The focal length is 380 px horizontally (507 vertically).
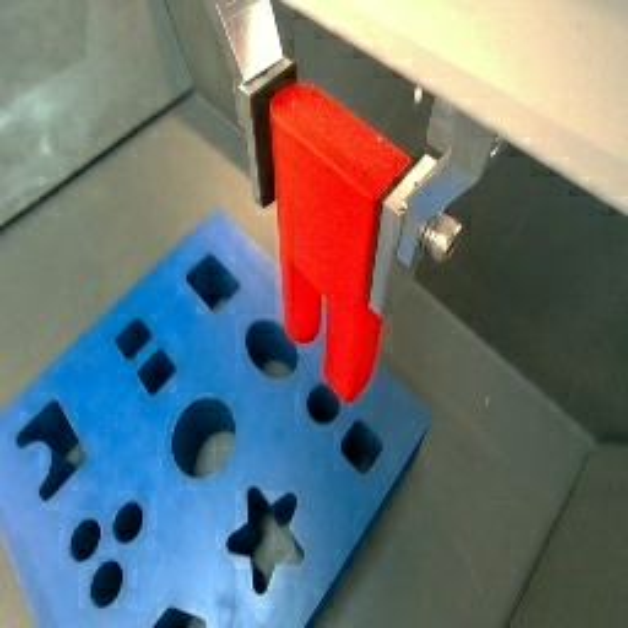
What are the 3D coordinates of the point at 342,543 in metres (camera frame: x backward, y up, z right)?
(-0.222, -0.100, 0.021)

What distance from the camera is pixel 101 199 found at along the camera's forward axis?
1.423 feet

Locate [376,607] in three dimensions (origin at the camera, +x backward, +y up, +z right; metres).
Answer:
(-0.248, -0.144, 0.045)

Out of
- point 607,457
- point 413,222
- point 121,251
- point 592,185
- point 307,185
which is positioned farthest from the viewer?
point 121,251

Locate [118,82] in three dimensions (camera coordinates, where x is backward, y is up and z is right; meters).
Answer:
(-0.472, 0.216, -0.234)

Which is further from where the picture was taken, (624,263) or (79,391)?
(79,391)

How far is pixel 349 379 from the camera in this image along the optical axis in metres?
0.171

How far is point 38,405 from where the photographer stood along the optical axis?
0.270m

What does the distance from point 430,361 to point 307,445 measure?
0.132m

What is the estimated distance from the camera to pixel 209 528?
0.229 metres

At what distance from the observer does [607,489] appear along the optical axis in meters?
0.252

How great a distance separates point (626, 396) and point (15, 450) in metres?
0.416

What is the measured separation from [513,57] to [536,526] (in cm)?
27.6

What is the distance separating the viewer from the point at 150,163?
17.97 inches

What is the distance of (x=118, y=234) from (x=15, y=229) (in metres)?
0.122

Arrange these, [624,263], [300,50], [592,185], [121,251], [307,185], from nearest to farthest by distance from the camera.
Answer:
[592,185]
[307,185]
[624,263]
[300,50]
[121,251]

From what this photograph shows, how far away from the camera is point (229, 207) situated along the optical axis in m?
0.417

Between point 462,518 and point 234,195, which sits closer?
point 462,518

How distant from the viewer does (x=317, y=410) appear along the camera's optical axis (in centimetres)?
28.3

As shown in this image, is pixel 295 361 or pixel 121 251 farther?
pixel 121 251

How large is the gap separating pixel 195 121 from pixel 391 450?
1.313ft

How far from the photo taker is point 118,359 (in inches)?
11.16

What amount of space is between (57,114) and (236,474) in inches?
15.96
